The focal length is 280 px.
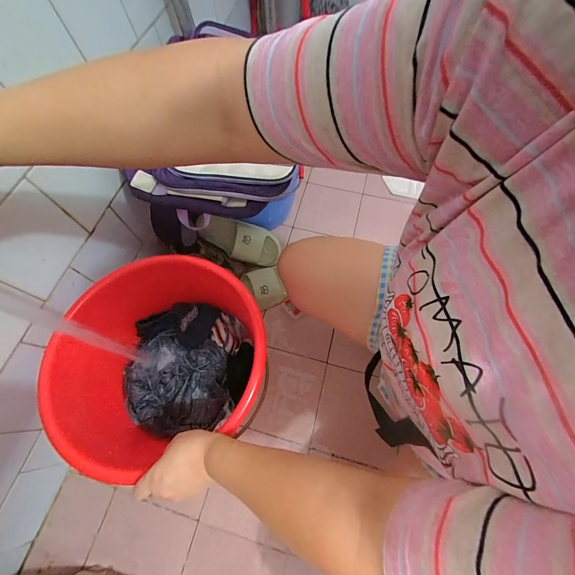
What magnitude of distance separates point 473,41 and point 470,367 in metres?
0.189

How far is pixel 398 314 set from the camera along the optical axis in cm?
26.1

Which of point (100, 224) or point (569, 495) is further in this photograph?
point (100, 224)

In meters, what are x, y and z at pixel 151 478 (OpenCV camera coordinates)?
(-0.171, 0.239, 0.350)

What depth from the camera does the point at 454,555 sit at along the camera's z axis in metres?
0.158

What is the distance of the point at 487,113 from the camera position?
15.8 centimetres

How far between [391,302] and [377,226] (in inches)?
27.77

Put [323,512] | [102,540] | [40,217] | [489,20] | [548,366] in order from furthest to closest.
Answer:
[102,540], [40,217], [323,512], [548,366], [489,20]

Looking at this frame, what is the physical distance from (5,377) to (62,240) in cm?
25.3

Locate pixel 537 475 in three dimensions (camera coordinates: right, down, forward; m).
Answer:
(0.136, 0.102, 0.152)

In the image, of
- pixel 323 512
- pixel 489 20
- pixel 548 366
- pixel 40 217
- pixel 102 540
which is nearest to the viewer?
pixel 489 20

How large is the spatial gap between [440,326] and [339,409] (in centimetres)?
55.7

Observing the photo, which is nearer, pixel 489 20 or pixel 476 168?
pixel 489 20

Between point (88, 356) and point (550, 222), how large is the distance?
2.099 ft

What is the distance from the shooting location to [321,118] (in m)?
0.201

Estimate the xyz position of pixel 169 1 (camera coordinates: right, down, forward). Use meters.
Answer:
(-0.244, -0.588, 0.576)

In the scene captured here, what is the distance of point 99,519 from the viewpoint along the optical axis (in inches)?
23.89

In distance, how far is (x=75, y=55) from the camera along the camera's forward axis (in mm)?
470

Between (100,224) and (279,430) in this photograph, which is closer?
(100,224)

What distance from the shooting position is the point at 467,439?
0.193 m

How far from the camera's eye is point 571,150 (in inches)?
5.99

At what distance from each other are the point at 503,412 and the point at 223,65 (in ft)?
0.969

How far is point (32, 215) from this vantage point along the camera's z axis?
45.2cm
